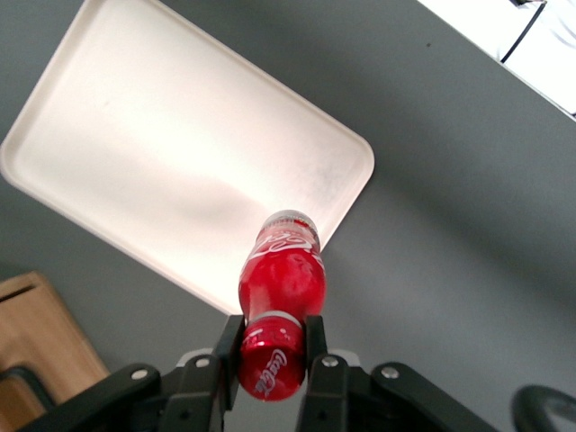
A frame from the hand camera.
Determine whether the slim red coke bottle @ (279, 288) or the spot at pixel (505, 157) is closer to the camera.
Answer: The slim red coke bottle @ (279, 288)
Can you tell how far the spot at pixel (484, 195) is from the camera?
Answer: 0.441 metres
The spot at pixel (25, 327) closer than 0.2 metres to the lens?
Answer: No
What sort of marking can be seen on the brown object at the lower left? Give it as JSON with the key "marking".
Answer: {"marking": "wood grain"}
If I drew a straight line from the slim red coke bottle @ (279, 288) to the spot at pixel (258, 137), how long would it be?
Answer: 0.292 metres
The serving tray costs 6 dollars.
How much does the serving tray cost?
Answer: 6 dollars
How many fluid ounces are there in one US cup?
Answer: 8 fluid ounces
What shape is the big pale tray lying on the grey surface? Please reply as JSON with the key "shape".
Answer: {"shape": "rectangle with rounded corners"}
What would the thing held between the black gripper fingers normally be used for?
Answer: It is normally used to hold a drink.
